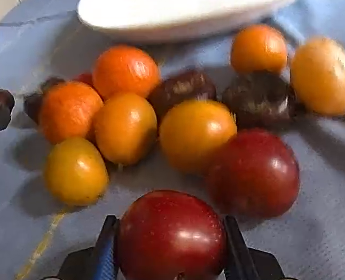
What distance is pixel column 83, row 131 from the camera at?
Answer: About 0.189 meters
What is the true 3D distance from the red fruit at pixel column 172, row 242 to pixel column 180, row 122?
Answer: About 0.073 meters
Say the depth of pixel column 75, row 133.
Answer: About 0.188 meters
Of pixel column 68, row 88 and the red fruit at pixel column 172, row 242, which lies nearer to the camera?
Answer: The red fruit at pixel column 172, row 242
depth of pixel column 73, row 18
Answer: About 0.407 meters
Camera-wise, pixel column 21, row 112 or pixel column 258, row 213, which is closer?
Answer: Pixel column 258, row 213
